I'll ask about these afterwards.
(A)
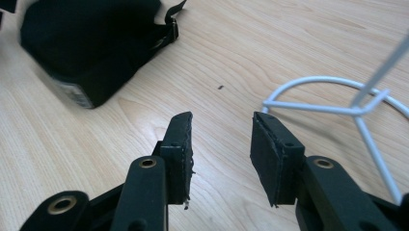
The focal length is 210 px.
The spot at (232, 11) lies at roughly 0.304 m from the camera.
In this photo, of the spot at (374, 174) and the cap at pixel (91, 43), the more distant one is the cap at pixel (91, 43).
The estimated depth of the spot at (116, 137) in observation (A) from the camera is 0.185 m.
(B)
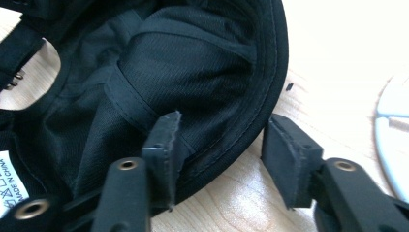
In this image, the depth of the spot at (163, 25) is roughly 0.113 m.
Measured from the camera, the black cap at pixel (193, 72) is 0.098 m away.
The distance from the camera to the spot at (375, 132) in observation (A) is 0.175 m.
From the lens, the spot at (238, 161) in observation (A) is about 0.166 m away.
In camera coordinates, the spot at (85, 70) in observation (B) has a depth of 0.172 m.
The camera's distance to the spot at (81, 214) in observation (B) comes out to 0.061 m.
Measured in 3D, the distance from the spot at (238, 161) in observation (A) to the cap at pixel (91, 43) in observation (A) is 0.166 m.
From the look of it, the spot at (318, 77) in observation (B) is 0.133 m from the camera.
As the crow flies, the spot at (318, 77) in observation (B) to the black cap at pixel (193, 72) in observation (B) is 0.085 m.
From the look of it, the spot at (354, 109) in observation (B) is 0.120 m from the camera.
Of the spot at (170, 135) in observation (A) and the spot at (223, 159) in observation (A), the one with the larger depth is the spot at (223, 159) in observation (A).
